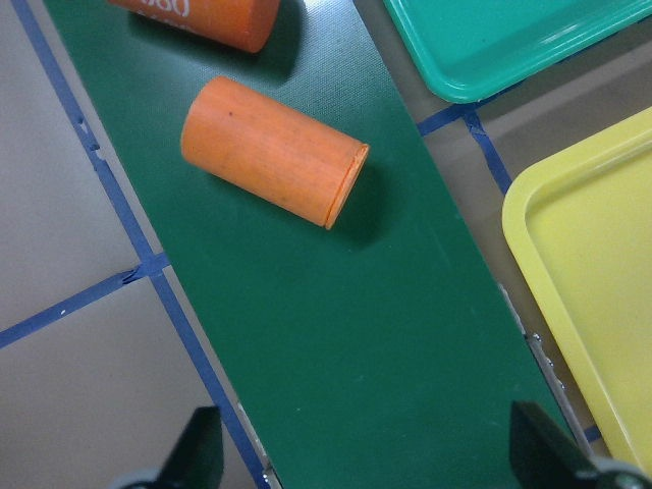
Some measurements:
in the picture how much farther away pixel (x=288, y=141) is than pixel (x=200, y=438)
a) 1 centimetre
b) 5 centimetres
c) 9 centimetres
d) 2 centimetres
c
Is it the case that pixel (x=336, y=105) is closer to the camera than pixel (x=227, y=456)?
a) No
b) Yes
b
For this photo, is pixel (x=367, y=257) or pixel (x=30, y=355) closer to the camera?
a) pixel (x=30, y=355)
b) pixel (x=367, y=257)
b
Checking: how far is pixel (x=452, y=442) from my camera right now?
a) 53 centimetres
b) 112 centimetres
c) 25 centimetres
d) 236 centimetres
c
